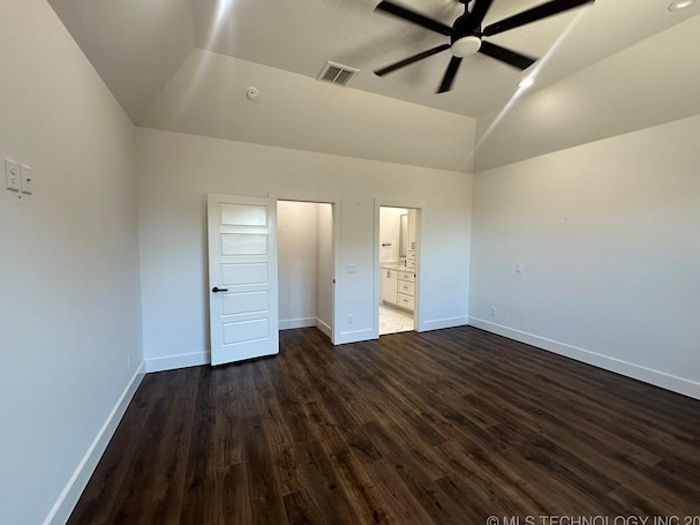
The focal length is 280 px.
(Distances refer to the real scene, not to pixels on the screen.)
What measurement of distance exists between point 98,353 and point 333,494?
6.27 feet

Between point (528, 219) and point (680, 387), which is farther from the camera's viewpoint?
point (528, 219)

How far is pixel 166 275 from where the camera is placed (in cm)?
337

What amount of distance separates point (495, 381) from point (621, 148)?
3.06m

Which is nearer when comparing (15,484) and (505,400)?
(15,484)

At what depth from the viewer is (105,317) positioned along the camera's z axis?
86.4 inches

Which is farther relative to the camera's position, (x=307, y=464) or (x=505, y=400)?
(x=505, y=400)

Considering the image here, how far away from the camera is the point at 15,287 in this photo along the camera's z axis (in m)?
1.22

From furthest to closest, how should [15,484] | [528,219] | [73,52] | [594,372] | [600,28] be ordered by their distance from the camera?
[528,219] > [594,372] > [600,28] > [73,52] > [15,484]

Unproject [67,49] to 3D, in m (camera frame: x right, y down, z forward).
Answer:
(-1.65, -1.25, 1.66)

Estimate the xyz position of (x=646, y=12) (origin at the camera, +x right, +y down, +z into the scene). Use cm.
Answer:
(228, -192, 211)

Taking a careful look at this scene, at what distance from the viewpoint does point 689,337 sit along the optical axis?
2765 mm

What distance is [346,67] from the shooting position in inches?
110

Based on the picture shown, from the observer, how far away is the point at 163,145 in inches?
129

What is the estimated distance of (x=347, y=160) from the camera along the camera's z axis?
419cm

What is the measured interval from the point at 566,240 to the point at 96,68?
519 centimetres

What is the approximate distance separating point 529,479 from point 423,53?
3041 millimetres

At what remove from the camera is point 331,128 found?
3.64 meters

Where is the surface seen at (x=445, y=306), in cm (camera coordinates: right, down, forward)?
(174, 79, 505)

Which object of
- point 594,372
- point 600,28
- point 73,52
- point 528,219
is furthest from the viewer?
point 528,219

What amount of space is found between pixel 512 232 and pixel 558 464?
336 cm

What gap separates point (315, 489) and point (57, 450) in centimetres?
140

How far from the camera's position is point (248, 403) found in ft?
8.84
